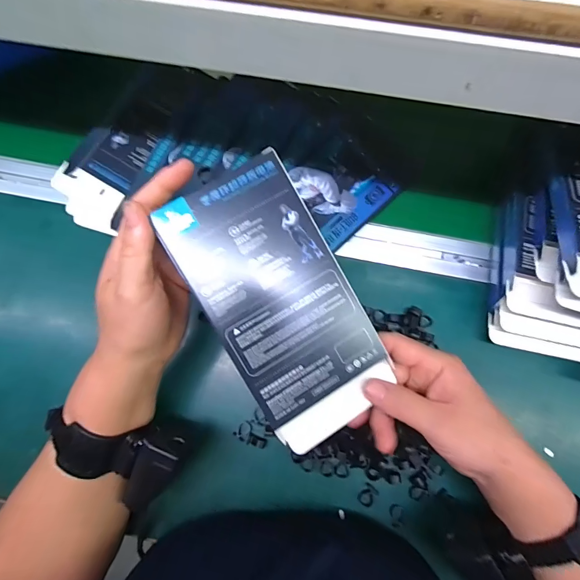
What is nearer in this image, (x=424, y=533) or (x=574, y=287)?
(x=574, y=287)

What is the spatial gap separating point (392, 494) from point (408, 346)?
0.495 feet

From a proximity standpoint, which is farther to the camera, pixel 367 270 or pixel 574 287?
pixel 367 270

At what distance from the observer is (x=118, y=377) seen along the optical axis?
0.813 ft

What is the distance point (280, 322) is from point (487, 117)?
343 mm

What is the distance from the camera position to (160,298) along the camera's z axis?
238 mm

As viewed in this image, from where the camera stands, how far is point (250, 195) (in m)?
0.236

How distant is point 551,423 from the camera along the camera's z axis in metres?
0.328

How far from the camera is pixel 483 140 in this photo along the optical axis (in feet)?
1.302

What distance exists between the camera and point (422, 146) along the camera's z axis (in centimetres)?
42.4

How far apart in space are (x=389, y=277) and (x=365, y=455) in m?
0.174

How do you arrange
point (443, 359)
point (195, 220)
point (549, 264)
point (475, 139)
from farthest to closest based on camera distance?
point (475, 139) → point (549, 264) → point (443, 359) → point (195, 220)

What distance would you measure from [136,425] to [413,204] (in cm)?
39.1

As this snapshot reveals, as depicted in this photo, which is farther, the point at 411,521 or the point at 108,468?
the point at 411,521

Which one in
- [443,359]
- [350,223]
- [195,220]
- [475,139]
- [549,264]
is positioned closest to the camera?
[195,220]

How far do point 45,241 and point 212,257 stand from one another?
280 millimetres

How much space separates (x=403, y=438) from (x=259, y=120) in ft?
1.128

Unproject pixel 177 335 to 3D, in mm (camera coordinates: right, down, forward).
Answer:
(-88, 35, 276)

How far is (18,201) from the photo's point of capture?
398 millimetres

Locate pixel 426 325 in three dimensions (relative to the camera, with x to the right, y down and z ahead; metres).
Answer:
(0.134, 0.035, 0.346)

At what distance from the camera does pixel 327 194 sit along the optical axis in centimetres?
36.3

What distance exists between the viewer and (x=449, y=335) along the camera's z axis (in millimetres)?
356

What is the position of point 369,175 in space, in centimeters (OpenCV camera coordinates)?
(8.3, -12.0, 36.9)
